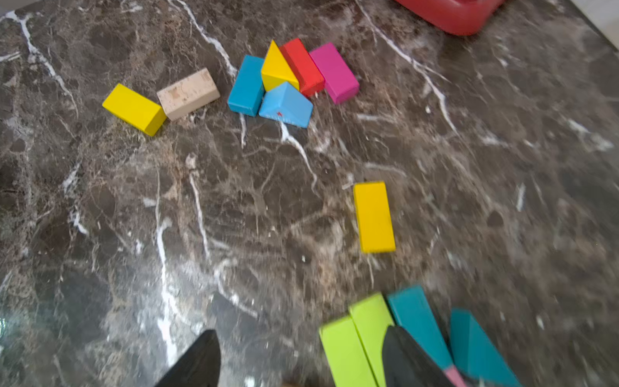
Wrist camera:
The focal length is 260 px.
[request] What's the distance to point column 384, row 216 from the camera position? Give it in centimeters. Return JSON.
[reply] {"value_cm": 23.8}
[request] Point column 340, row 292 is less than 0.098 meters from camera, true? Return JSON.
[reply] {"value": false}
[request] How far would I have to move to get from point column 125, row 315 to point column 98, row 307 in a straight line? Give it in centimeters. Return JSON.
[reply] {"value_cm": 2.8}
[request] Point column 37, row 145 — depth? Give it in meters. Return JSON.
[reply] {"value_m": 0.278}
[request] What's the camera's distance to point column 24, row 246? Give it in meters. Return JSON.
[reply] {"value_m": 0.249}
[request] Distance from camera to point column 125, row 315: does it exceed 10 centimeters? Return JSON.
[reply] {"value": true}
